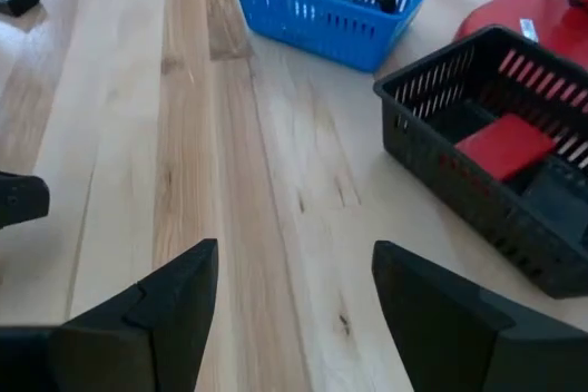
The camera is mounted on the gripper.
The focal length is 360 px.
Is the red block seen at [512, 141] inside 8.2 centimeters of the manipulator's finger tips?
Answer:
no
